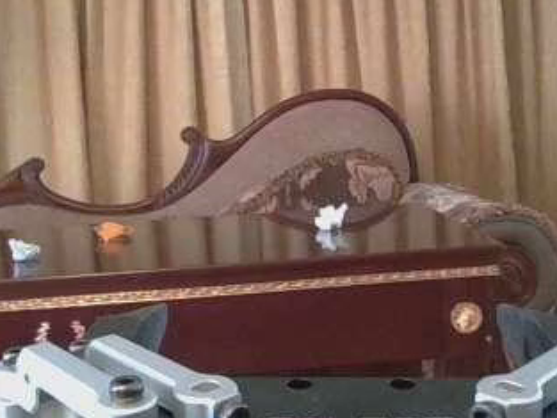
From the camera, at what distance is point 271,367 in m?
0.944

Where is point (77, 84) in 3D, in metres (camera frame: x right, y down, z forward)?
(-0.848, -0.529, 2.940)

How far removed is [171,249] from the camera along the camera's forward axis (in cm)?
104.0

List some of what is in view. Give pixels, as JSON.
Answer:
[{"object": "white scraps", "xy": [331, 216]}]

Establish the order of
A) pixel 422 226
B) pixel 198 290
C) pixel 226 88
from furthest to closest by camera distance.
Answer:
pixel 226 88
pixel 422 226
pixel 198 290

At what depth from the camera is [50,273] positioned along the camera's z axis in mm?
946

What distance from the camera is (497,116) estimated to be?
3.073m

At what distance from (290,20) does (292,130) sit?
29.65 inches

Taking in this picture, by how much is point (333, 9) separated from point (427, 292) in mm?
2309

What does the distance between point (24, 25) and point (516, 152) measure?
2228 mm

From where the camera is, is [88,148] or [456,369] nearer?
[456,369]

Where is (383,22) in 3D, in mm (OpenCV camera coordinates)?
(470, -835, 3045)

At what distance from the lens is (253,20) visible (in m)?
3.007

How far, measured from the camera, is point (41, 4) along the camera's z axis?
293.0 centimetres

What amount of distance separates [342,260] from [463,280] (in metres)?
0.167

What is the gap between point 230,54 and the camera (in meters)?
2.959

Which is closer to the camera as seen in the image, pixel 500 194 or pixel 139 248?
pixel 139 248

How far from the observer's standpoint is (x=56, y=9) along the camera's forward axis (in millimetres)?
2916
